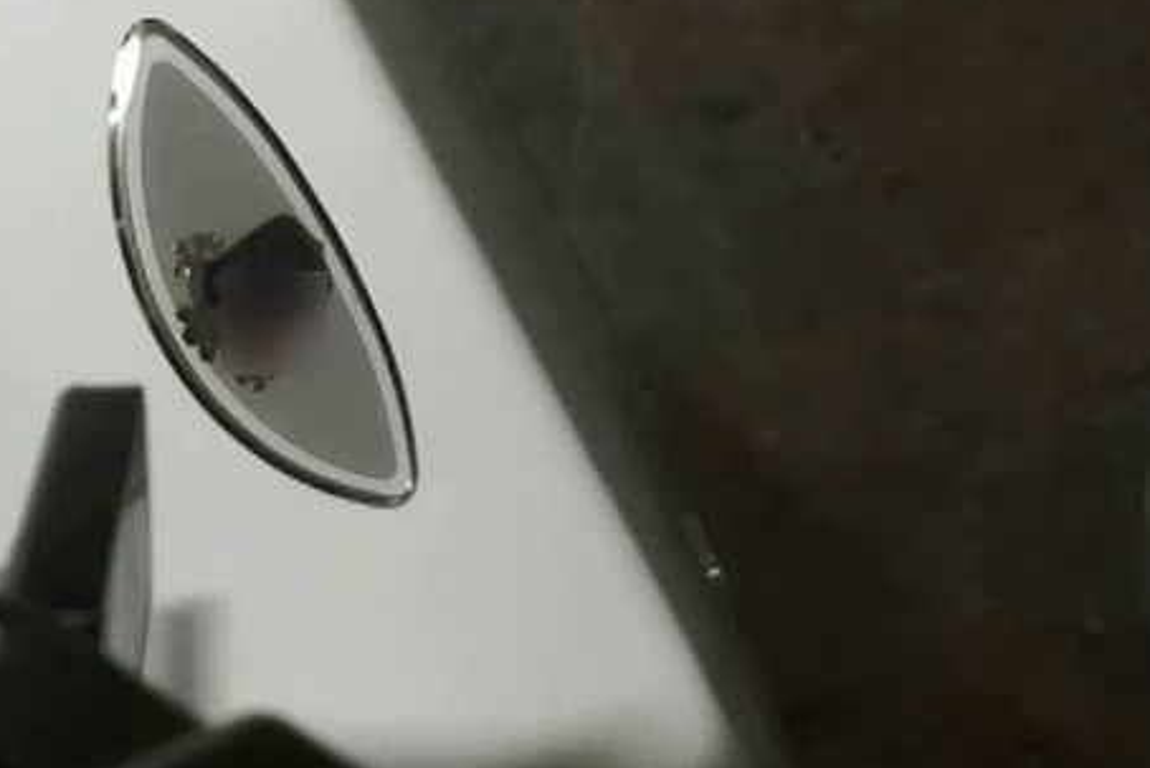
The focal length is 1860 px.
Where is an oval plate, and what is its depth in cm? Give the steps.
Position in the image: (254, 300)
Edges: (120, 46), (362, 500)
Span in pixels = sqrt((362 - 120)^2 + (500 - 46)^2) = 514 px
Real span: about 9.0 cm
Depth = focal length * real span / span in pixels = 1860 * 9.0 / 514 = 32.6 cm
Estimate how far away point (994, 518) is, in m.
1.248
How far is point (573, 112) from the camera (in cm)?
118.4
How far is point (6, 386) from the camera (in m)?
0.300
